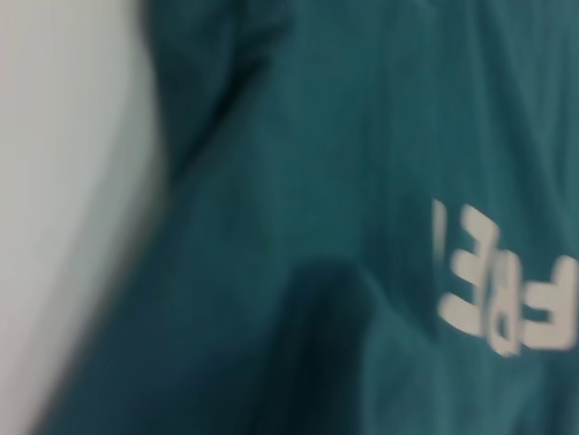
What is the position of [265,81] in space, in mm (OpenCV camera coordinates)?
(-7, -38, 196)

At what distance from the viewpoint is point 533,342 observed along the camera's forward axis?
0.37m

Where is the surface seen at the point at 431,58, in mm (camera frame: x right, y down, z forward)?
(57, -64, 284)

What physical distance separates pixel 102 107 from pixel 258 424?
0.10 meters

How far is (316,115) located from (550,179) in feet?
0.63

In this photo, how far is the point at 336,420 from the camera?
0.21m

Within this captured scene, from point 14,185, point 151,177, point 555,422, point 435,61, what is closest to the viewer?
point 14,185

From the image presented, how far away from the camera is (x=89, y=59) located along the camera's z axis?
175 mm

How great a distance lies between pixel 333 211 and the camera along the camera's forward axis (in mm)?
231

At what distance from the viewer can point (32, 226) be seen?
0.529ft

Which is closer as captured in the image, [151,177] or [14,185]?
[14,185]

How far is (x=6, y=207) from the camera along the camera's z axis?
0.16 metres

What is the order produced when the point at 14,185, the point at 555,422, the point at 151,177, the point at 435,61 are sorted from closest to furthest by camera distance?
the point at 14,185 → the point at 151,177 → the point at 435,61 → the point at 555,422

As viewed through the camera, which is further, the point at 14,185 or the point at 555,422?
the point at 555,422

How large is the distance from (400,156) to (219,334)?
108 millimetres

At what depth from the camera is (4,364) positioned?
155 millimetres

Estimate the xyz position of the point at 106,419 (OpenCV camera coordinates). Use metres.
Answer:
(-0.042, 0.047, 0.163)

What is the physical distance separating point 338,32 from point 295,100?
0.03 metres

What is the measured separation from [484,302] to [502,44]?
0.411ft

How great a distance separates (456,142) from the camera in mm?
303

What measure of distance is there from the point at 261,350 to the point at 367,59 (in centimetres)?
10.8

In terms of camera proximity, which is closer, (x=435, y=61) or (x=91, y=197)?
(x=91, y=197)

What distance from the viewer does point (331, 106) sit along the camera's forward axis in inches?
8.95
